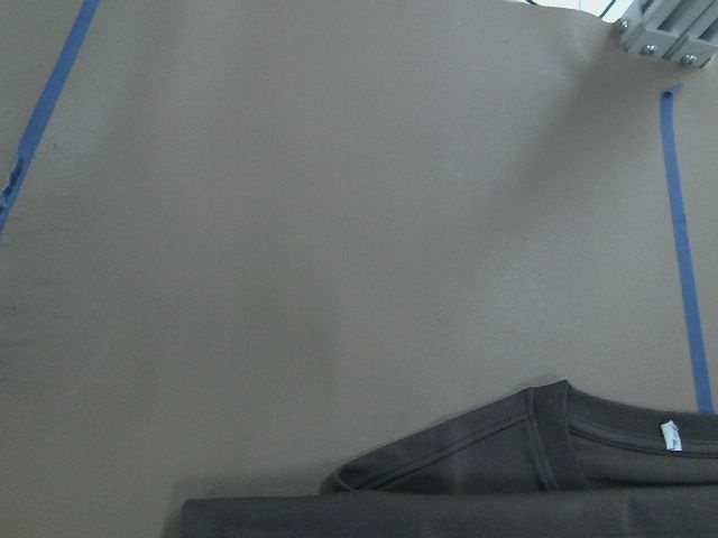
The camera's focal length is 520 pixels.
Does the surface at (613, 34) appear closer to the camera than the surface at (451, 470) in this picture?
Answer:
no
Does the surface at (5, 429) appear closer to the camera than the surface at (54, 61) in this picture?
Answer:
yes
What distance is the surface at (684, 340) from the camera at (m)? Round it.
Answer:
approximately 0.31 m
